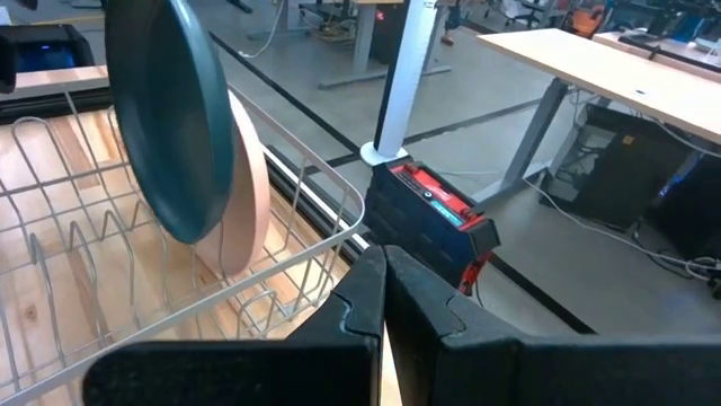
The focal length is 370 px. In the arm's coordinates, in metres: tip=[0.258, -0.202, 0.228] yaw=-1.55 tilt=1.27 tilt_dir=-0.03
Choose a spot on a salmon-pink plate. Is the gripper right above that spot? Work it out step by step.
Salmon-pink plate: pixel (243, 192)
Where the gripper would land: below the picture
Error right in the picture ≈ -0.088 m
Error up in the picture ≈ 0.164 m
Picture right, in the arm's axes = (cos(yaw), sin(yaw)) = (cos(-1.55), sin(-1.55)) = (0.021, -1.000)
Picture up, in the arm's axes = (-sin(yaw), cos(yaw)) = (1.000, 0.021)
Move = error right × picture right + error up × picture up = -0.088 × (0.021, -1.000) + 0.164 × (1.000, 0.021) = (0.162, 0.091) m
Target = tip + move = (0.258, -0.202) + (0.162, 0.091) = (0.420, -0.111) m
Distance to move = √(0.162² + 0.091²) = 0.186 m
Lined up (within 0.02 m)? 0.186 ≥ 0.02, so no
